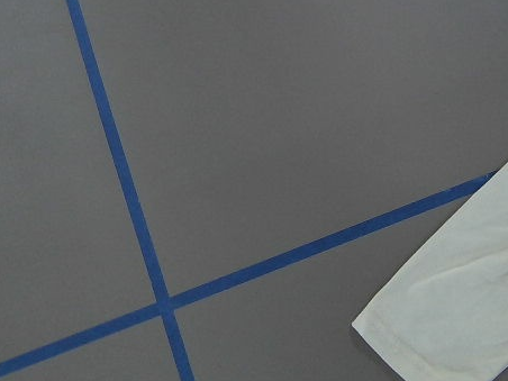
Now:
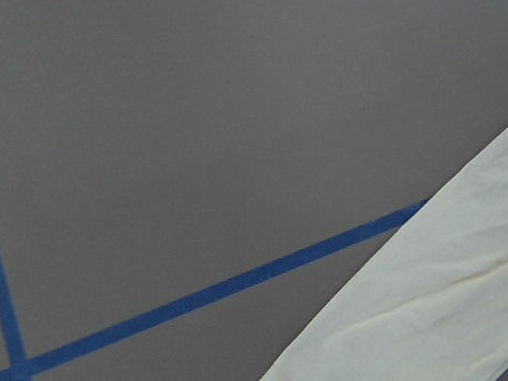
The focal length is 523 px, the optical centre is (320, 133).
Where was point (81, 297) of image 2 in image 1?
[209, 248]
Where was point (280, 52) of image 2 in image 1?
[367, 45]
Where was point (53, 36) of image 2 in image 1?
[177, 34]
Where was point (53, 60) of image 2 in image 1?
[178, 53]
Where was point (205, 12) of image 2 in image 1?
[302, 11]
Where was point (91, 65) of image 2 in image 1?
[210, 58]
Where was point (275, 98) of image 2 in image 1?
[364, 84]
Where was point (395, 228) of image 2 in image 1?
[467, 195]
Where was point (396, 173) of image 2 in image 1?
[468, 149]
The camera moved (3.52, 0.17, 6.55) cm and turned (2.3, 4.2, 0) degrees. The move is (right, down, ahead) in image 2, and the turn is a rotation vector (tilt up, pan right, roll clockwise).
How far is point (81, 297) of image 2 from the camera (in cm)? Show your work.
Match in image 1: (209, 248)
Lens distortion: small
Corrected for the turn = (209, 248) rotated by (-2.3, -4.2, 0) degrees = (167, 273)
Disparity in x = 167 - 81 = 86 px
Pixels from centre = 167 - 320 = -153 px
Depth = (focal length * move right - pixels from centre * move ahead) / disparity = (523 * 3.52 - (-153) * 6.55) / 86 = (1840.96 - (-1002.15)) / 86 = 2843.11 / 86 = 33.1 cm
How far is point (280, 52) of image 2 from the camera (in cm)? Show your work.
Match in image 1: (367, 45)
Lens distortion: small
Corrected for the turn = (367, 45) rotated by (-2.3, -4.2, 0) degrees = (328, 67)
Disparity in x = 328 - 280 = 48 px
Pixels from centre = 328 - 320 = 8 px
Depth = (focal length * move right - pixels from centre * move ahead) / disparity = (523 * 3.52 - 8 * 6.55) / 48 = (1840.96 - 52.4) / 48 = 1788.56 / 48 = 37.3 cm
